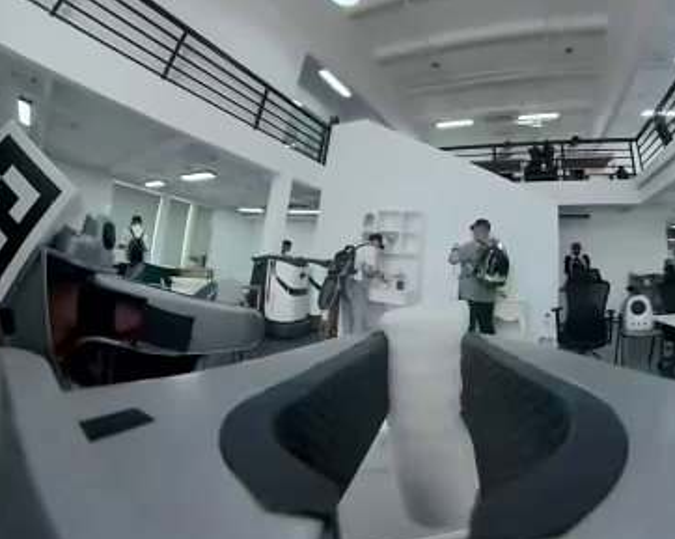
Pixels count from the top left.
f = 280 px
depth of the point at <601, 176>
3.66 m
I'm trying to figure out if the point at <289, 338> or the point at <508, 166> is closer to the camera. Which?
the point at <289, 338>
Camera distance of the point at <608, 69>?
2.95 m
